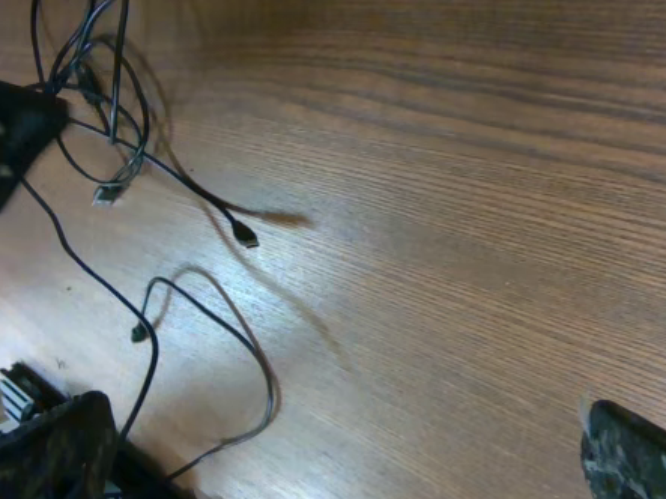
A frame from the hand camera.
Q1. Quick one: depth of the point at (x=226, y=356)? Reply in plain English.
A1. The point at (x=226, y=356) has a depth from the camera of 33.1 centimeters.

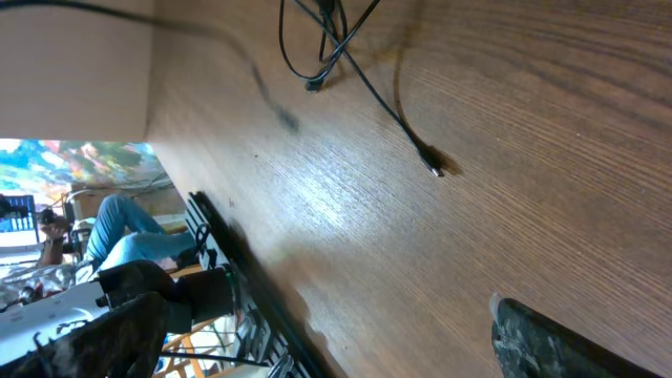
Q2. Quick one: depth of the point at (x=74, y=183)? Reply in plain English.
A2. The point at (x=74, y=183) has a depth from the camera of 223.3 centimeters.

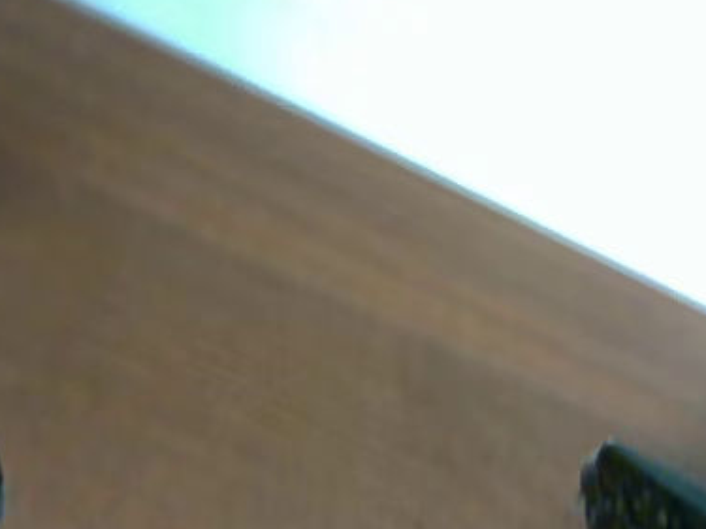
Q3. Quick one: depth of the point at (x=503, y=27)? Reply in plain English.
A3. The point at (x=503, y=27) has a depth from the camera of 39.3 centimeters.

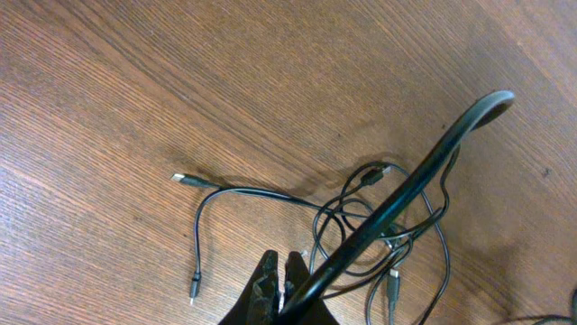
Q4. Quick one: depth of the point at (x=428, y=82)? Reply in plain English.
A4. The point at (x=428, y=82) has a depth from the camera of 30.1 centimeters.

